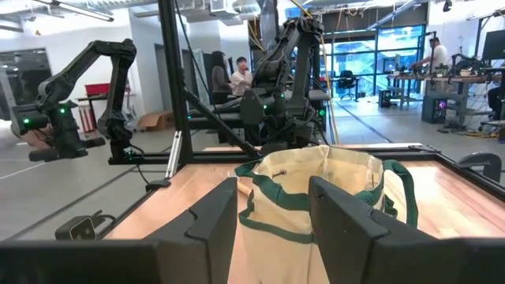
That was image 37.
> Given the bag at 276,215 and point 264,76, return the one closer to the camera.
Closer: the bag at 276,215
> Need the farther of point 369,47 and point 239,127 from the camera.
Point 369,47 is deeper.
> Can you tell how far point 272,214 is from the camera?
The depth is 25.8 cm.
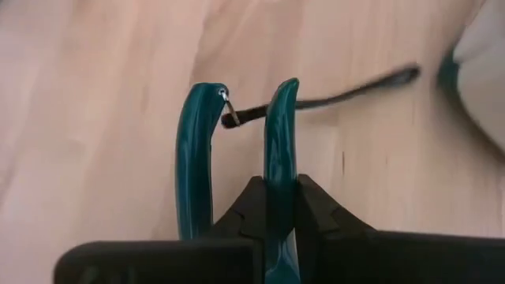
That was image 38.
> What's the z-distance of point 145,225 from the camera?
That's 13.9 cm.
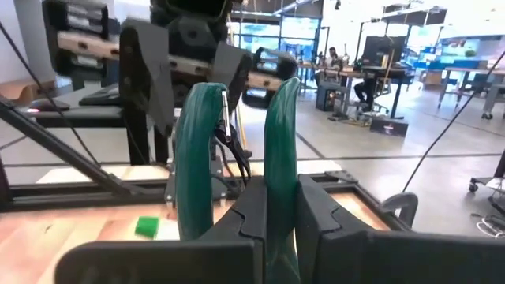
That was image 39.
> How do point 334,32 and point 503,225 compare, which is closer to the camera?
Point 503,225 is the nearer one.
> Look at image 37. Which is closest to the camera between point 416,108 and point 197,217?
Point 197,217, by the look of it.
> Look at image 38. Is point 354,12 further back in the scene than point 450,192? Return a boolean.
True
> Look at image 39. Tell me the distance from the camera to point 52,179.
55.6 cm or so.
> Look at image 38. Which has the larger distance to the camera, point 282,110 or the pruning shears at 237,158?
That would be the pruning shears at 237,158.
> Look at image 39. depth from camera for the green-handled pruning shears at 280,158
I'd say 9.4 cm.
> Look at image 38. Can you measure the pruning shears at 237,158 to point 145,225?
approx 6.2 cm
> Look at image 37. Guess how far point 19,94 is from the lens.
Maybe 497.2 cm.
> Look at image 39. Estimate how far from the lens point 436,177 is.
Close to 255.8 cm.
